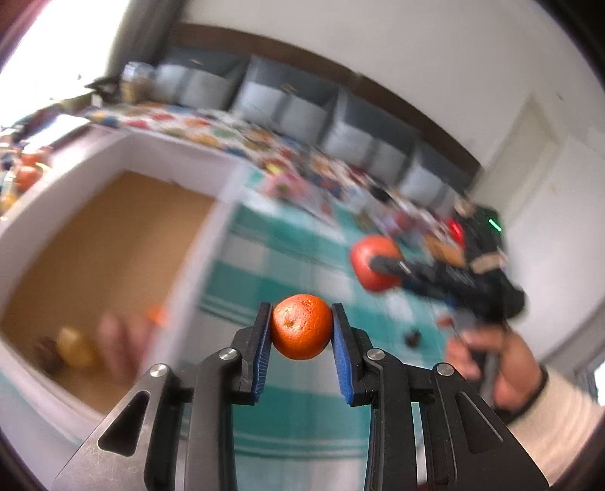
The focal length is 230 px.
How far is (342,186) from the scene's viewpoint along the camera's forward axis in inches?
40.69

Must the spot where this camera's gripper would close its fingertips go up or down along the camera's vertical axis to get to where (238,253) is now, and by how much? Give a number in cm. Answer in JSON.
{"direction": "up", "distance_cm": 2.9}

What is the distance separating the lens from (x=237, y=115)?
1090mm

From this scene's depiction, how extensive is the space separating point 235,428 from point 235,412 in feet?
0.066

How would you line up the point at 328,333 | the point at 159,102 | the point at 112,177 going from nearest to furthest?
the point at 328,333, the point at 112,177, the point at 159,102

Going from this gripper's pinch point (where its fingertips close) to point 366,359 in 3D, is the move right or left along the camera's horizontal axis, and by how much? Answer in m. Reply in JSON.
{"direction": "right", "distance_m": 0.024}

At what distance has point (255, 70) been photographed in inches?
41.83

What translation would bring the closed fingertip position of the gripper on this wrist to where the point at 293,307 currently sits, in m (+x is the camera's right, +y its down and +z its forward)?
(-0.003, -0.008, -0.022)

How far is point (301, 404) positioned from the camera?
0.257 m

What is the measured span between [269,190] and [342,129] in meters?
0.948

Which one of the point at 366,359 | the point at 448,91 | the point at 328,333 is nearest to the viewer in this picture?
the point at 366,359

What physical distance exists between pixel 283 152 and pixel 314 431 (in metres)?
1.079

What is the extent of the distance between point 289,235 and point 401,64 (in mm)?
1541

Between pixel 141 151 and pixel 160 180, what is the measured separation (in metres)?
0.082

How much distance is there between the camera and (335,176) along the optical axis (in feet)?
3.603

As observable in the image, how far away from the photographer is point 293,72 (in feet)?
3.497

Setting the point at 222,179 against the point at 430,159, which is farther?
the point at 430,159

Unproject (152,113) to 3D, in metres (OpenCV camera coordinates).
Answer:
(-0.751, -0.698, 0.865)

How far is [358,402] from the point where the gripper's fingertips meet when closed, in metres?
0.072

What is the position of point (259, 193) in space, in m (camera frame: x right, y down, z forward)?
(-0.100, -0.140, 0.559)

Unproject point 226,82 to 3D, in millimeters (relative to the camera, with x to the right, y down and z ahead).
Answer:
(-429, -987, 1067)

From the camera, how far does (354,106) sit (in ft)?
3.847

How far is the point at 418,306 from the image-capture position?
50.9 cm

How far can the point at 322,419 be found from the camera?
249mm

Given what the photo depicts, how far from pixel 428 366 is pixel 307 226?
417mm

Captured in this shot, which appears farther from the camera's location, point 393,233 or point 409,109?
point 409,109

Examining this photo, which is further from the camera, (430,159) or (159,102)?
(430,159)
